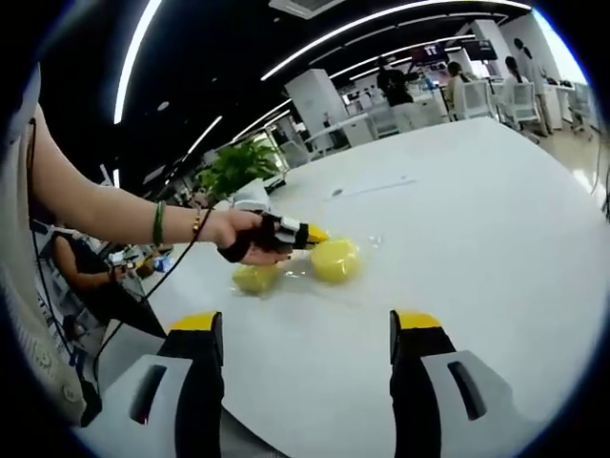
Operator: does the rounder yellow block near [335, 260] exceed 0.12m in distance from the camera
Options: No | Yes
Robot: Yes
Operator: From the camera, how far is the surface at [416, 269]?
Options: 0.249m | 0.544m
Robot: 0.249m
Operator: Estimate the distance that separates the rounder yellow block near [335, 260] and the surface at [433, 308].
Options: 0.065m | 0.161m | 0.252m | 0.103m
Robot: 0.161m
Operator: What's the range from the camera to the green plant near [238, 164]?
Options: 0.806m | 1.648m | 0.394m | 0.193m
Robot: 0.806m
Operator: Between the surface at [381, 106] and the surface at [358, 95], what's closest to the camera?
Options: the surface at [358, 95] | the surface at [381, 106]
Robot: the surface at [381, 106]
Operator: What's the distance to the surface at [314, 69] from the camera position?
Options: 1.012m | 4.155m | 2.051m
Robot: 4.155m
